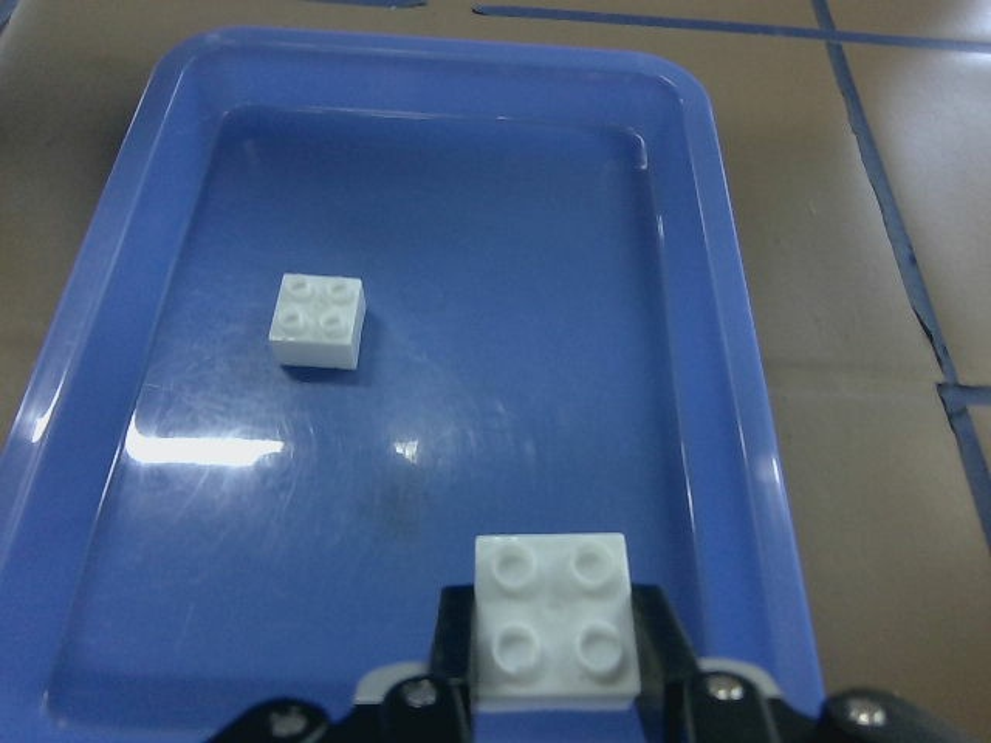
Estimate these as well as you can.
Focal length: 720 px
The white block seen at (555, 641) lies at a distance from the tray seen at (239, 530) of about 156 mm.
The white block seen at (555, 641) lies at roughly 139 mm from the camera.
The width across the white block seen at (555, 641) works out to 31 mm.
